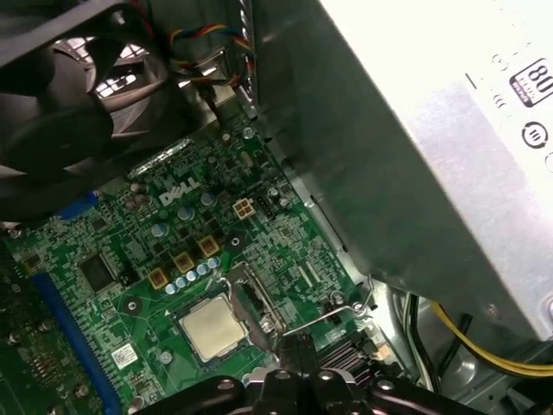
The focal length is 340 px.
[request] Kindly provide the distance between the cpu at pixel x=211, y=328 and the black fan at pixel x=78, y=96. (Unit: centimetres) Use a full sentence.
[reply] The distance from the cpu at pixel x=211, y=328 to the black fan at pixel x=78, y=96 is 14.6 centimeters.
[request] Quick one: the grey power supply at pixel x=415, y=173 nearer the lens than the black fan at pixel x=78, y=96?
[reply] yep
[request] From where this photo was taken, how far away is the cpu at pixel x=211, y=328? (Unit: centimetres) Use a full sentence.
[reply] From the lens, the cpu at pixel x=211, y=328 is about 20.7 centimeters away.
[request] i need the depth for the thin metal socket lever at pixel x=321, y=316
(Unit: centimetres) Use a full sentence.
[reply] The range from the camera to the thin metal socket lever at pixel x=321, y=316 is 21.4 centimeters.
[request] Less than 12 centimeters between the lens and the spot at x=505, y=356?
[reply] nope
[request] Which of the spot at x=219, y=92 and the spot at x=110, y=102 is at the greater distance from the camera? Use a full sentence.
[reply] As for the spot at x=219, y=92 and the spot at x=110, y=102, the farther away is the spot at x=219, y=92.
